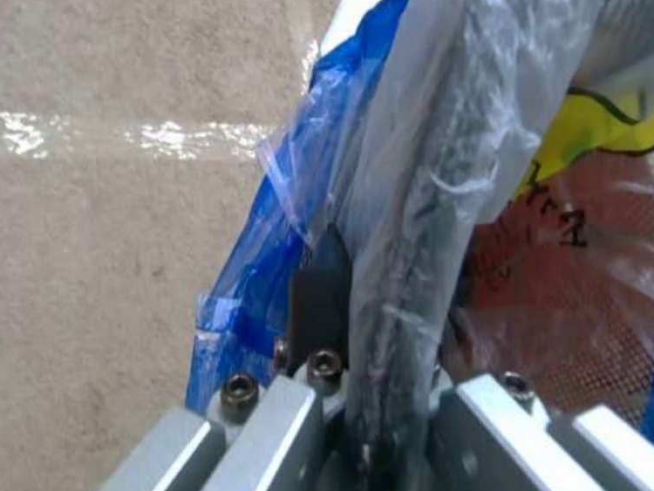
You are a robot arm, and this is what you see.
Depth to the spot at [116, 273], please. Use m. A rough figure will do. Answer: 0.43
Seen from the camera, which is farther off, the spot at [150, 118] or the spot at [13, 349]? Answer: spot at [150, 118]
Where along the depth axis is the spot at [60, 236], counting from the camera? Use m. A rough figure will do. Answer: 0.42
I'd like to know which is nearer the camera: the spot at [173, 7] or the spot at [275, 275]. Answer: spot at [275, 275]
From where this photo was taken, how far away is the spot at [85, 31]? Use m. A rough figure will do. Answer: 0.51
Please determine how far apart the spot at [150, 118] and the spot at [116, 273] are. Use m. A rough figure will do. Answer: 0.16
